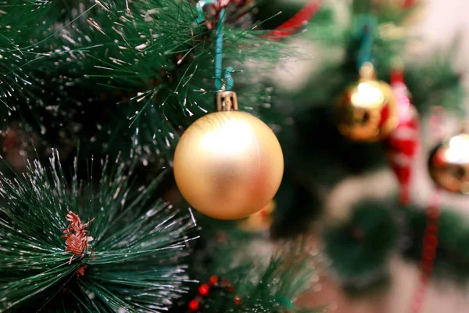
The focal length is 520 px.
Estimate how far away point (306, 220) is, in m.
0.550
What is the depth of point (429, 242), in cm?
53.8
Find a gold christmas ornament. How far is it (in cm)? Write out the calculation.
Pixel: (228, 162)
Endpoints: (228, 91), (228, 218)
Size in pixels = 218 - 91 = 127 px
Actual size ≈ 7.1 cm
Depth = focal length * actual size / size in pixels = 520 * 7.1 / 127 = 29.1 cm
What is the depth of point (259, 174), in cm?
29.0
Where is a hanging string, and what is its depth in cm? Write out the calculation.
Pixel: (366, 38)
Endpoints: (359, 68), (367, 14)
Size in pixels = sqrt((367 - 359)^2 + (68 - 14)^2) = 55 px
Actual size ≈ 4.8 cm
Depth = focal length * actual size / size in pixels = 520 * 4.8 / 55 = 45.4 cm
